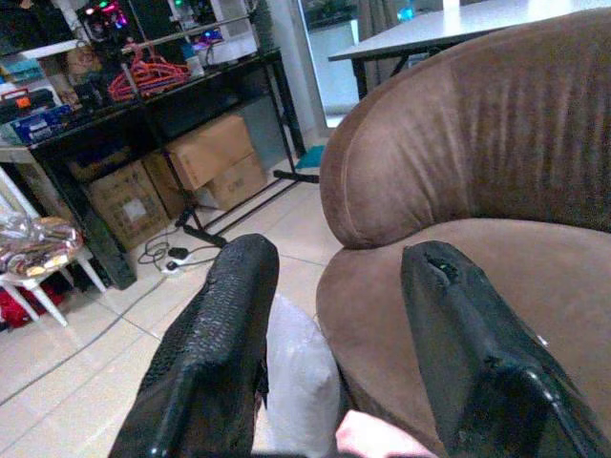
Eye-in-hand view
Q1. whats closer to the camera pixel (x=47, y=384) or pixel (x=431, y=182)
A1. Pixel (x=431, y=182).

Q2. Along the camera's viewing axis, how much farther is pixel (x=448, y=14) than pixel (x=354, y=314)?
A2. Approx. 0.572 metres.

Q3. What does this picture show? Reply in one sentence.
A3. Two black gripper fingers are in front of a brown padded chair in a tiled room, with a cluttered workbench and cardboard boxes in the background.

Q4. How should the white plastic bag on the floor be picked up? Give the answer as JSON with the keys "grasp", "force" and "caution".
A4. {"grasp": "pinch the gathered plastic near the top", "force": "gentle but firm enough that it does not slip", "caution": "lift slowly, since the plastic could tear and the contents may shift"}

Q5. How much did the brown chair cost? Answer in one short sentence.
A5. The photo doesn't show what the chair cost, so I can't tell.

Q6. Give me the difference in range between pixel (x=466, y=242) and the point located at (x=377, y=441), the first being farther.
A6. Approx. 0.243 metres.

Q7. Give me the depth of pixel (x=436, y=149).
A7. Approx. 0.818 metres.

